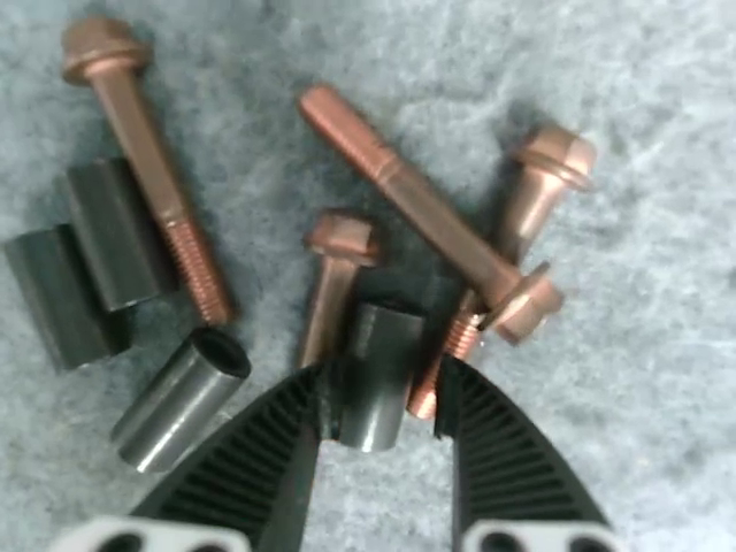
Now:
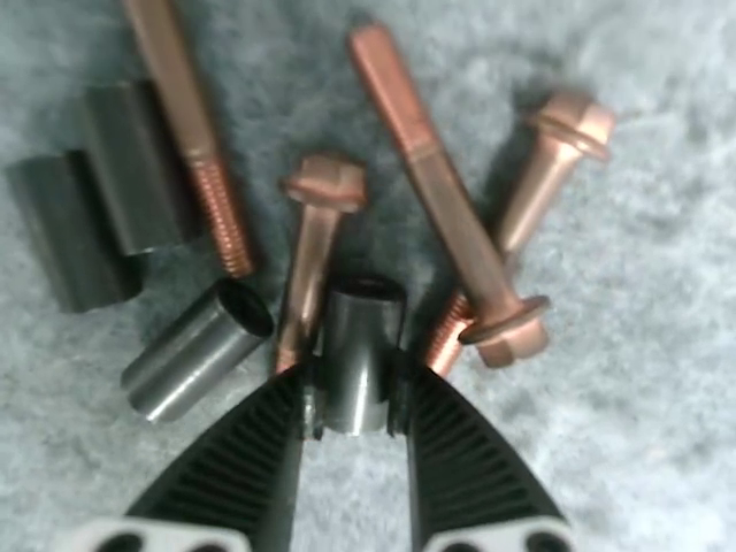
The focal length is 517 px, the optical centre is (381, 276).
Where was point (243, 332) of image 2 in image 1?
[220, 375]
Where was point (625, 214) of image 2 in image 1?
[568, 227]
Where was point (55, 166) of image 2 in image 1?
[46, 238]
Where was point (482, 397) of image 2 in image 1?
hidden
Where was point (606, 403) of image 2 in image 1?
[584, 416]
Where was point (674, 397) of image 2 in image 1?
[653, 404]
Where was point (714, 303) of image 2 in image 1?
[673, 302]
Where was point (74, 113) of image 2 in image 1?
[59, 191]
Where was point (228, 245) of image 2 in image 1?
[202, 295]
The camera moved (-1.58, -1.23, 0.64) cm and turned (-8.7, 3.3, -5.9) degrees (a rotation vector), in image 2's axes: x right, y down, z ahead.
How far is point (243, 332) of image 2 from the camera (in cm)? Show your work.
Match in image 1: (220, 375)
Lens distortion: small
Corrected for the turn = (220, 375) rotated by (8.7, -3.3, 5.9) degrees = (184, 278)
Disparity in x = 184 - 243 = -59 px
Pixels from centre = 184 - 381 = -197 px
Depth = (focal length · move right - pixels from centre · move ahead) / disparity = (517 · (-1.58) - (-197) · 0.64) / (-59) = (-816.86 - (-126.08)) / (-59) = -690.78 / (-59) = 11.7 cm
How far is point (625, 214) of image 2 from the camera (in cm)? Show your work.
Match in image 1: (568, 227)
Lens distortion: small
Corrected for the turn = (568, 227) rotated by (8.7, -3.3, 5.9) degrees = (547, 166)
Disparity in x = 547 - 625 = -78 px
Pixels from centre = 547 - 381 = 166 px
Depth = (focal length · move right - pixels from centre · move ahead) / disparity = (517 · (-1.58) - 166 · 0.64) / (-78) = (-816.86 - 106.24) / (-78) = -923.1 / (-78) = 11.8 cm
